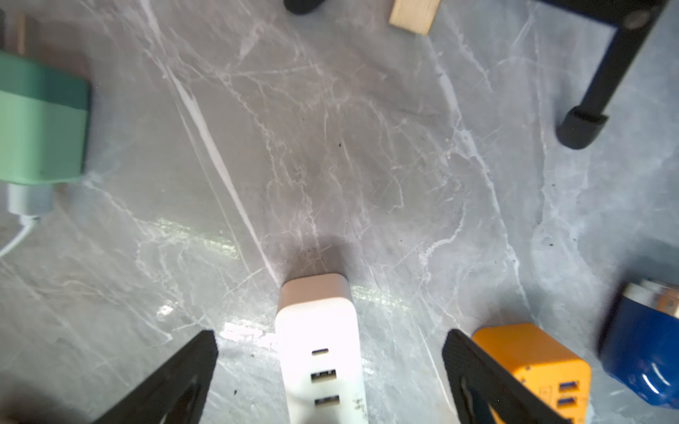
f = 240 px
[INFO] the strip seen at <315, 322> left-right offset: Left 0.8 cm
[INFO] the strip seen at <315, 322> camera distance: 11.4 cm
